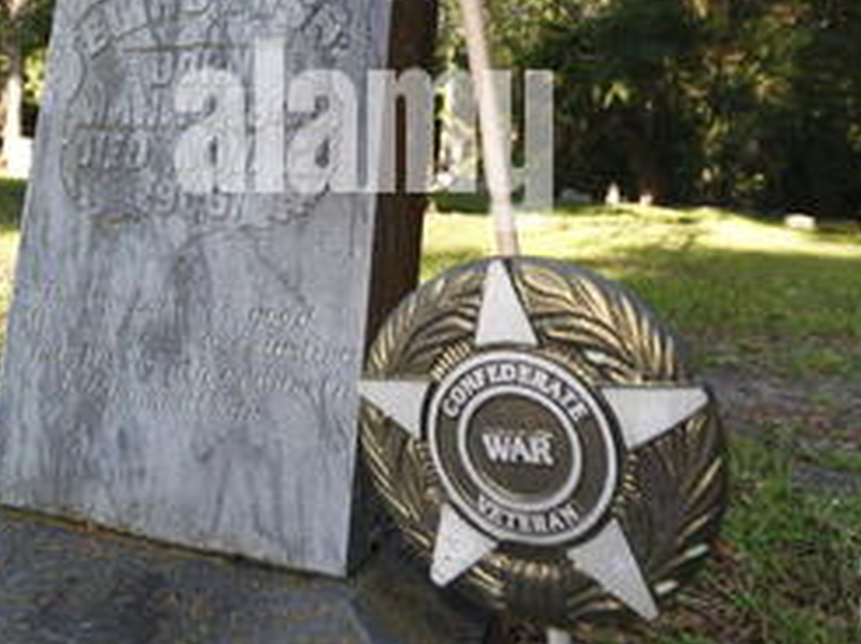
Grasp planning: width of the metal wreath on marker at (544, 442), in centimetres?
13.0 centimetres
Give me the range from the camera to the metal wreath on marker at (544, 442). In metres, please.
0.417 metres
